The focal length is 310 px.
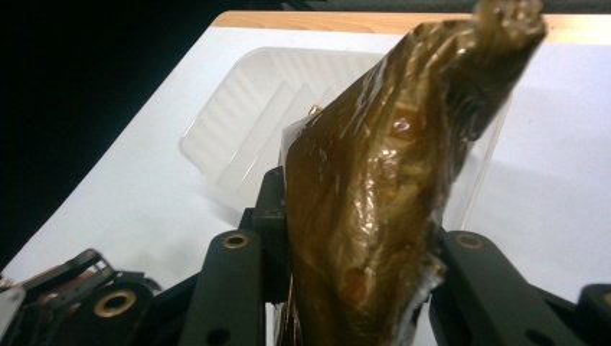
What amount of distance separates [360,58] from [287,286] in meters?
0.217

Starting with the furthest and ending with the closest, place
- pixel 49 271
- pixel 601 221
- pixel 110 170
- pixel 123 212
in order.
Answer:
pixel 110 170 > pixel 123 212 > pixel 49 271 > pixel 601 221

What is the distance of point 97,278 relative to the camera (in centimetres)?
26.3

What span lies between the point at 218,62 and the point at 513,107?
1.337ft

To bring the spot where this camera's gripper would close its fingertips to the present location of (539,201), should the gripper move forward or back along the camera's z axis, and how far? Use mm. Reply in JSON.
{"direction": "forward", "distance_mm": 119}

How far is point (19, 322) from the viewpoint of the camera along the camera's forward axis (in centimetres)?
23.4

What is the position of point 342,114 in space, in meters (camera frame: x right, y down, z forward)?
(0.009, -0.013, 0.072)

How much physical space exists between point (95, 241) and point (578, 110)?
52.5 centimetres

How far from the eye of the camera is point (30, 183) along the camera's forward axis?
48.9 cm

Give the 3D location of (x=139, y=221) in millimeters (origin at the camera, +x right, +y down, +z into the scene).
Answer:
(-203, 60, 382)

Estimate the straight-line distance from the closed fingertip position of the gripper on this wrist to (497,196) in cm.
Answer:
19.4

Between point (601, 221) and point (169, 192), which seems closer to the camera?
point (601, 221)

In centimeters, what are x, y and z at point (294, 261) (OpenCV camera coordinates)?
(-0.2, 2.0, 7.2)

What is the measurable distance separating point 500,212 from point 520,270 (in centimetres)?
4.3

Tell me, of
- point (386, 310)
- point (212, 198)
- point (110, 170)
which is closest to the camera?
point (386, 310)

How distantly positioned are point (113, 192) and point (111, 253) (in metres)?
0.093

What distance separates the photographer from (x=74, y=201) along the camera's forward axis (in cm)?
45.3

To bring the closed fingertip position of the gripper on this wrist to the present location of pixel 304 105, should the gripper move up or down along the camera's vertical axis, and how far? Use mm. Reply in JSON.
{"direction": "up", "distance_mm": 71}

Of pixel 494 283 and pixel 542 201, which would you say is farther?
pixel 542 201

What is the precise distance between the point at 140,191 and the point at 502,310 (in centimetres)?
43.5

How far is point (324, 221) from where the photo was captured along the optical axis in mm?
65

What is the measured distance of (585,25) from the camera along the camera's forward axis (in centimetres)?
30.2

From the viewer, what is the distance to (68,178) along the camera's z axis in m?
0.526

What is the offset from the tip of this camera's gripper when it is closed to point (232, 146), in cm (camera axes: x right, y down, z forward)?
(-8.2, -3.3, 20.4)

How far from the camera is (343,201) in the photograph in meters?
0.061

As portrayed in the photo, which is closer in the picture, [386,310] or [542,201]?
[386,310]

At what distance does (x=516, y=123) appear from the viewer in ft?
0.873
